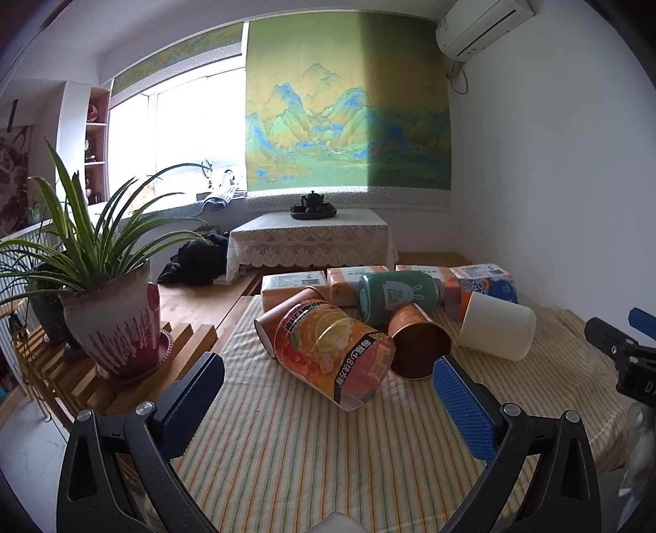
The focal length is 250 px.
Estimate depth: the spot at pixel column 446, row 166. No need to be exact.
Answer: That's 62 in.
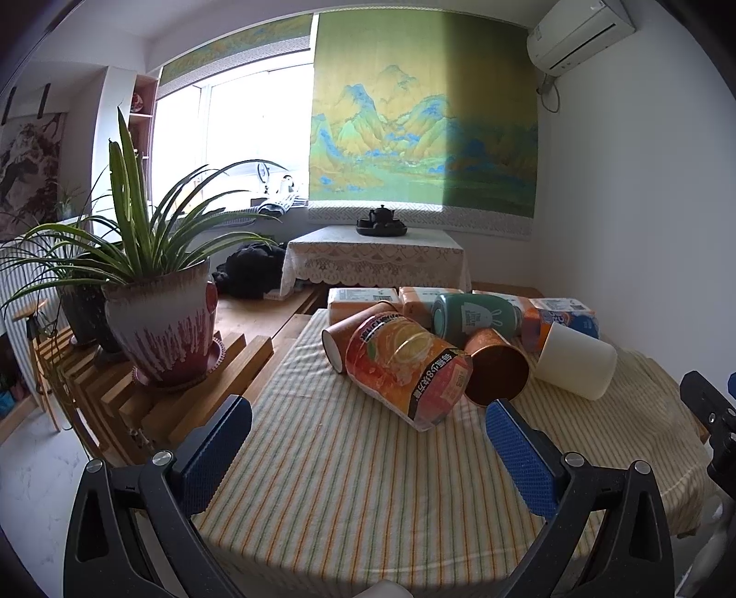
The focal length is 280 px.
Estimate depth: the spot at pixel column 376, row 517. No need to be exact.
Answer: That's 6 in.
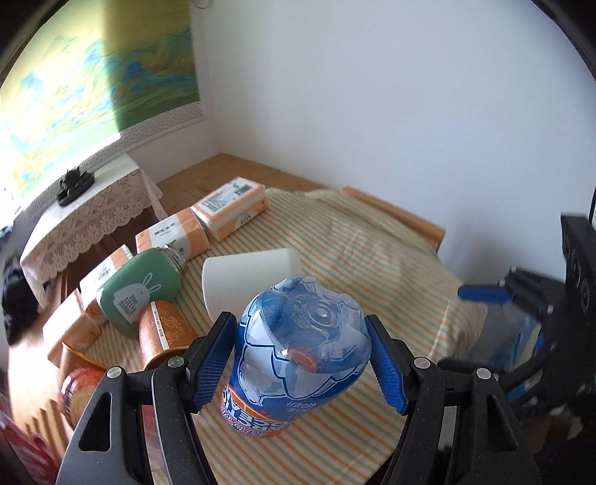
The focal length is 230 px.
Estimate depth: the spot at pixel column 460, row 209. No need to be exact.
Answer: That's 27 in.
